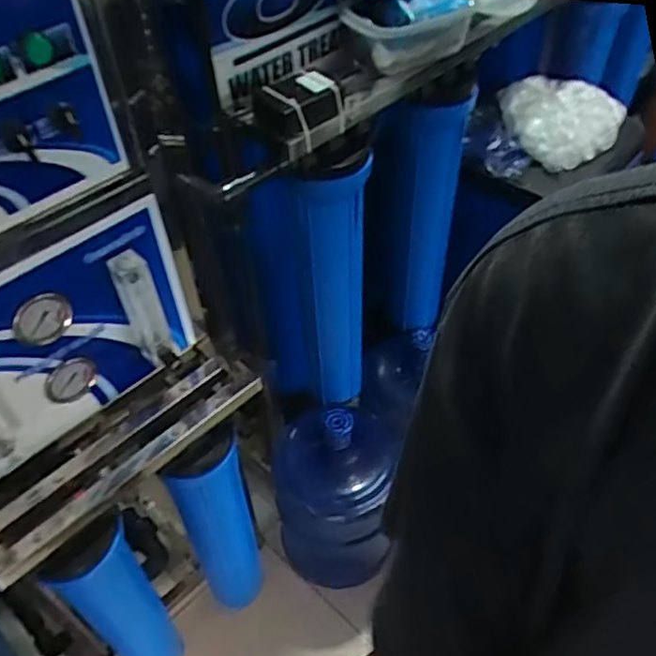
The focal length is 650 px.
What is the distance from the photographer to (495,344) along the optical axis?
248 millimetres

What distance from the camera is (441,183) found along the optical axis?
106.3cm

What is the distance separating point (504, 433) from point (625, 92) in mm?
1384

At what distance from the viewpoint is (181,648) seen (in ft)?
3.962

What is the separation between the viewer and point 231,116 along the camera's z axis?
0.782 m

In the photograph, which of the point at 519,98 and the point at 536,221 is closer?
the point at 536,221

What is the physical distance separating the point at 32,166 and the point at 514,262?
0.541 m

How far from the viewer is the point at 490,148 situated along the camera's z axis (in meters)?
1.069

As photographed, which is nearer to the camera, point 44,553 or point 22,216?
point 22,216

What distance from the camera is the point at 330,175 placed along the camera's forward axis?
822 mm

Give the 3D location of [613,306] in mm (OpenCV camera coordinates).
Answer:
(96, -7, 218)

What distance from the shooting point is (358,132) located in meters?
0.819

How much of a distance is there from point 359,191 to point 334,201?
0.156 feet

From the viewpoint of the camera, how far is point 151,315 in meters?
0.796

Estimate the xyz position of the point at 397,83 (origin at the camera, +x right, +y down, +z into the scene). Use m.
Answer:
(0.090, -0.314, 0.831)

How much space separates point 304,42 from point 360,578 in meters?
1.040

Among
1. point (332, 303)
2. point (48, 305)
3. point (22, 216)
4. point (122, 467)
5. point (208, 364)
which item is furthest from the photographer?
point (332, 303)

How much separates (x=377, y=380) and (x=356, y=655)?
0.570 m

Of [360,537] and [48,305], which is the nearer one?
[48,305]

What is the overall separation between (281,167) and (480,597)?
59.2 cm

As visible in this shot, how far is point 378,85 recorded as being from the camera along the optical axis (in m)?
0.828

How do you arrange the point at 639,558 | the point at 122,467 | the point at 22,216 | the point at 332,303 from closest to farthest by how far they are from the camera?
1. the point at 639,558
2. the point at 22,216
3. the point at 122,467
4. the point at 332,303

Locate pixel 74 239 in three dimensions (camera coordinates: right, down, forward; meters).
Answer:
(-0.279, -0.098, 0.711)
